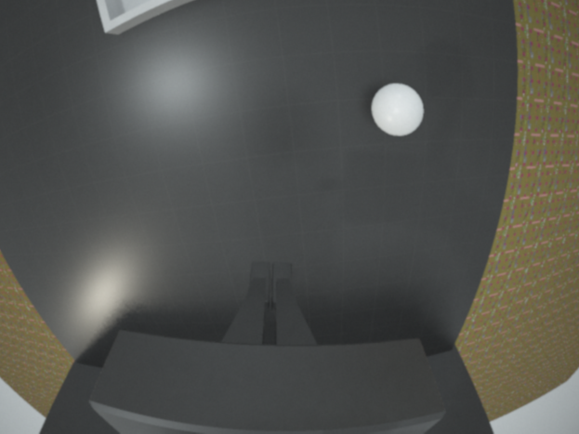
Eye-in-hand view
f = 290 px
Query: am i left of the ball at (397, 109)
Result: yes
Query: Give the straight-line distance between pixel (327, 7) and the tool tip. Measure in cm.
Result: 21.4 cm
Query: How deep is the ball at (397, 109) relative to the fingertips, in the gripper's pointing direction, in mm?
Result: 106 mm
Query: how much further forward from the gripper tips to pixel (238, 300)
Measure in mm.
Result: 142 mm
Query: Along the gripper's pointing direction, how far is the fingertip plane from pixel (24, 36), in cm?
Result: 15.3 cm
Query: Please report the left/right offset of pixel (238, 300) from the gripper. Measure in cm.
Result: 4.4 cm to the left
